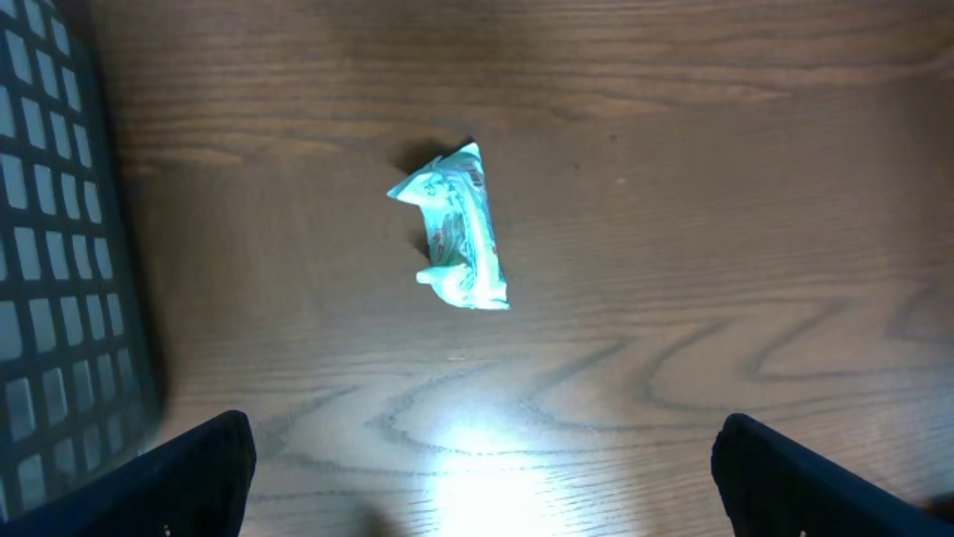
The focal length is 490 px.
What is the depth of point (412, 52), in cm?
37.6
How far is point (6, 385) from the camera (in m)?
0.208
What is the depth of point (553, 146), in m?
0.386
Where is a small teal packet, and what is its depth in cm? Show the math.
Position in the image: (444, 187)
Edges: (431, 162), (460, 306)
Size in the image = √((460 - 431)² + (306 - 162)²) = 147 px
True size ≈ 11.3 cm
Distance from the camera = focal length · true size / size in the image = 490 · 11.3 / 147 = 37.7 cm
